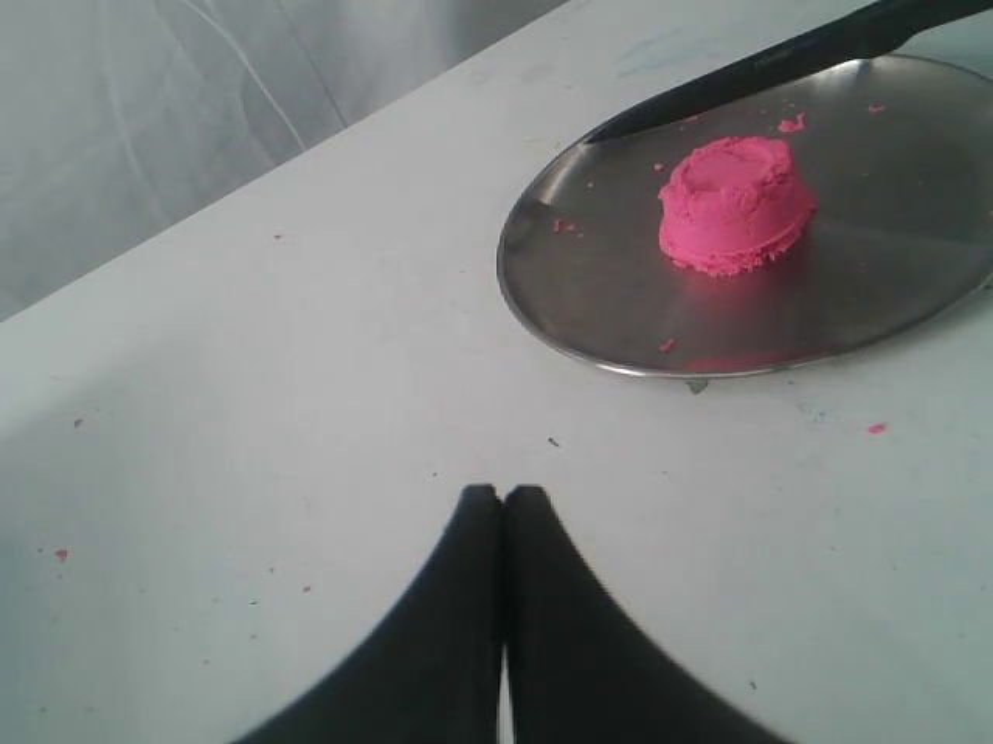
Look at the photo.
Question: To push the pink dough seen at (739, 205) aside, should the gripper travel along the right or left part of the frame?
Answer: right

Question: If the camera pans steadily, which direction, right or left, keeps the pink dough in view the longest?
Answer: right

